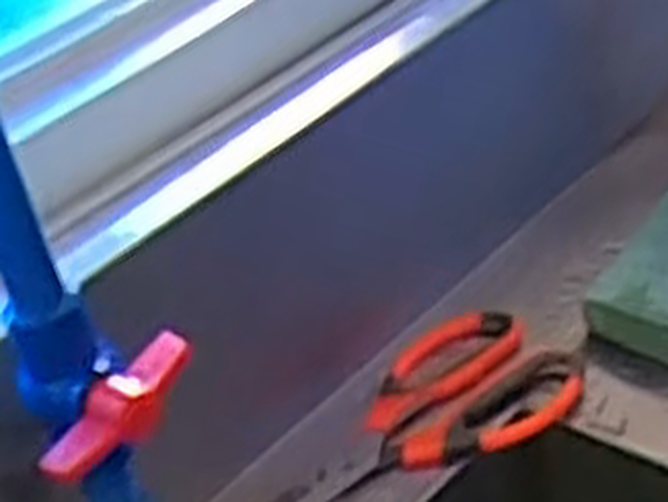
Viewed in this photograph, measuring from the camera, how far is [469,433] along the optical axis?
2.446 ft

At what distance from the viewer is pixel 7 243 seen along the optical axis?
56.6 centimetres

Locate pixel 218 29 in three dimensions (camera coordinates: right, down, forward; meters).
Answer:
(-0.060, -0.118, 0.840)

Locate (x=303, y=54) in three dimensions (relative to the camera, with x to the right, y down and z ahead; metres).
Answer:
(-0.016, -0.108, 0.857)

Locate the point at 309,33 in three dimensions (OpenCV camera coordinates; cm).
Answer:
(-1.3, -12.0, 86.5)

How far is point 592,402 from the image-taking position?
0.75 meters

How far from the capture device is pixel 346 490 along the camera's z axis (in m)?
0.74

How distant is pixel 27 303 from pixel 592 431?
29.3cm

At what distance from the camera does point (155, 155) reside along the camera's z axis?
846 mm

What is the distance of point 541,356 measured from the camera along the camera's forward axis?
782 mm

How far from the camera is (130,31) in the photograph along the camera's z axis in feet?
2.71

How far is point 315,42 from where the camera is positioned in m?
0.87

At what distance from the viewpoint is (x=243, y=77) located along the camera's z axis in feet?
2.80
